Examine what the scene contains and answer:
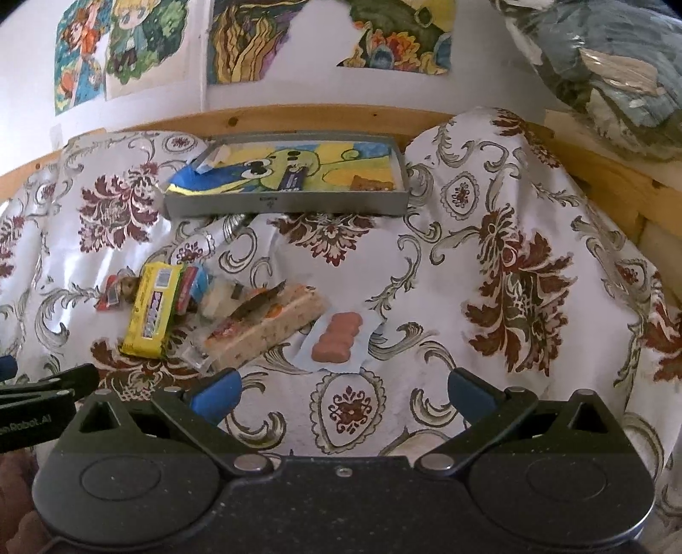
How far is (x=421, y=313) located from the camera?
0.309 meters

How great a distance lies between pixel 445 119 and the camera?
0.538 m

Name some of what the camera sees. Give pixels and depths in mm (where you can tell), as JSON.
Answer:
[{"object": "pink wafer", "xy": [337, 338], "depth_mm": 288}, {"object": "long clear-wrapped cake", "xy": [267, 326]}, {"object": "floral cloth", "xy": [490, 264], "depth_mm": 293}, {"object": "grey tray", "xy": [286, 205], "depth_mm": 402}, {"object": "brown biscuit", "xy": [371, 183]}, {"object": "dark small bar", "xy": [292, 179], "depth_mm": 454}]

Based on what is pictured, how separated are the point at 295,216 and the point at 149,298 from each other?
0.710 ft

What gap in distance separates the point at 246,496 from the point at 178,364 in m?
0.267

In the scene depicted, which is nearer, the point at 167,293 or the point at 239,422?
the point at 239,422

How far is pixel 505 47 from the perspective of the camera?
1.577 feet

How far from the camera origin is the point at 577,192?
0.316 meters

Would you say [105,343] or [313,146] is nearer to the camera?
[105,343]

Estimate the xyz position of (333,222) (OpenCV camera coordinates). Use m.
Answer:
(-0.014, -0.090, 0.395)

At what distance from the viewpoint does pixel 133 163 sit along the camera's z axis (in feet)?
1.398

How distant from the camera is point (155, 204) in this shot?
42.0cm

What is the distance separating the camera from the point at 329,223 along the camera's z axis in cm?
39.0

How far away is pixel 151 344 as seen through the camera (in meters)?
0.271

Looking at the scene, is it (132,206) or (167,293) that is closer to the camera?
(167,293)

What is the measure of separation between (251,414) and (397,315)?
17.1 centimetres

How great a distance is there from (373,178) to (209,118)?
1.210ft

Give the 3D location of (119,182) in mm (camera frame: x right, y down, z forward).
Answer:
(-370, -183, 405)
